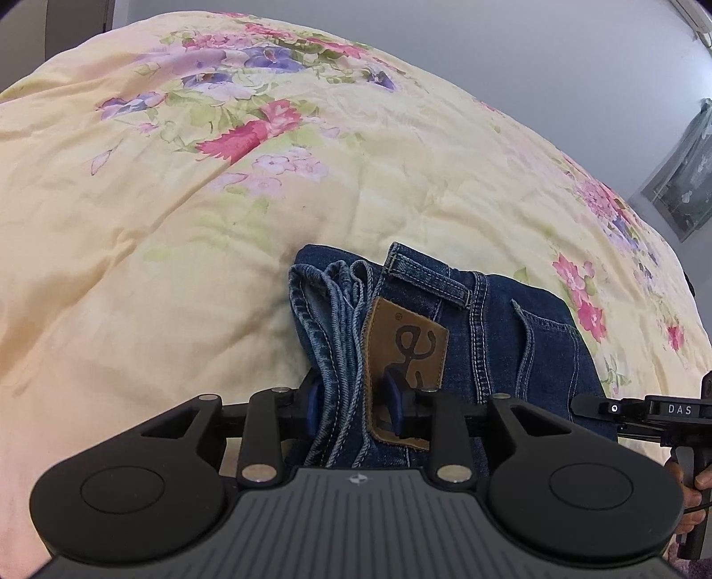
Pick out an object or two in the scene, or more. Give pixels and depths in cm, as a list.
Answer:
- yellow floral bedspread (134, 246): 16.4 cm

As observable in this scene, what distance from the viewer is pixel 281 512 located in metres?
0.050

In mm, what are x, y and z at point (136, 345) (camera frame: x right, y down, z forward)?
(-105, 23, 132)

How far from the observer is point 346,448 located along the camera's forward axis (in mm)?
121

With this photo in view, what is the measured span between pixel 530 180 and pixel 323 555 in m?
0.572

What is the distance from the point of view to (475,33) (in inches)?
48.10

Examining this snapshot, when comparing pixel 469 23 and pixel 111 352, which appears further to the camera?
pixel 469 23

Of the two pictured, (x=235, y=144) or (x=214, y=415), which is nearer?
(x=214, y=415)

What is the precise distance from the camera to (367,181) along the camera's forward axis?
27.2 centimetres

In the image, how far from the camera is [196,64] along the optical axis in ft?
1.011

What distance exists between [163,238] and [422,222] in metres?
0.205

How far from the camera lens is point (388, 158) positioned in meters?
0.304

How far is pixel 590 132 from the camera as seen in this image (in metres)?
1.459

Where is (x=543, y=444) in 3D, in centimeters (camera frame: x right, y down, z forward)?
(4.3, 3.4, 6.3)

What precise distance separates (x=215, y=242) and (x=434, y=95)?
559 mm

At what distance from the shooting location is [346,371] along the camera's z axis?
5.31 inches

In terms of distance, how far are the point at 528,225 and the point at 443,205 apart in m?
0.143

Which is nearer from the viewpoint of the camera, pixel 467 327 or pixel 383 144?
pixel 467 327
